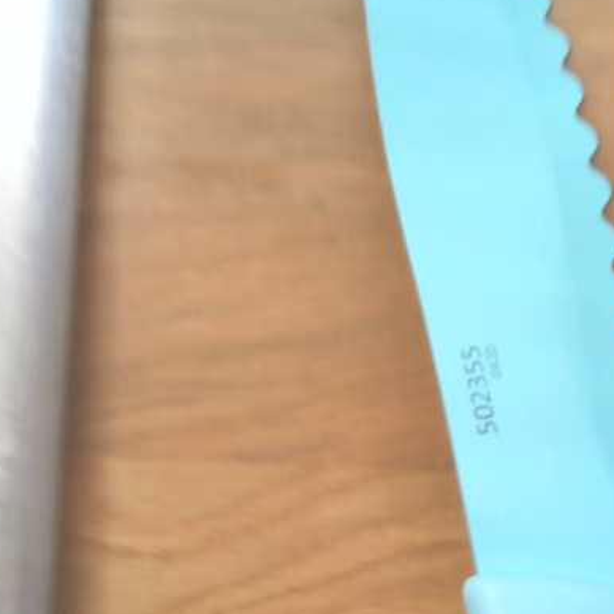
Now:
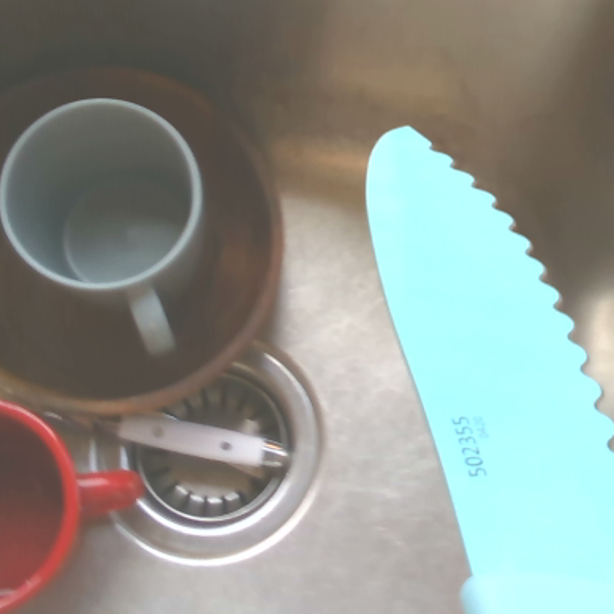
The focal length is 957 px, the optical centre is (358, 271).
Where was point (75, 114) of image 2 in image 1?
out of view
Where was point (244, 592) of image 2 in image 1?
out of view
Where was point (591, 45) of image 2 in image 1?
out of view
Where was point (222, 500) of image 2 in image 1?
out of view
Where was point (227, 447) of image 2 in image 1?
out of view
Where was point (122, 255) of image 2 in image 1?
out of view
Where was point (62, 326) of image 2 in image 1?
out of view
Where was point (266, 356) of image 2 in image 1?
out of view
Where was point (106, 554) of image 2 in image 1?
out of view
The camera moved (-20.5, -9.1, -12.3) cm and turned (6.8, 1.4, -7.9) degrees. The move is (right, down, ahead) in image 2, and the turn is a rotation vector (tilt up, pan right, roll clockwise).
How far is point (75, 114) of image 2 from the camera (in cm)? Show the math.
Same point in image 1: out of view, so can't triangulate
Depth: about 42.4 cm
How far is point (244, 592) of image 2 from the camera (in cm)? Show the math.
Same point in image 1: out of view, so can't triangulate
Depth: about 47.8 cm
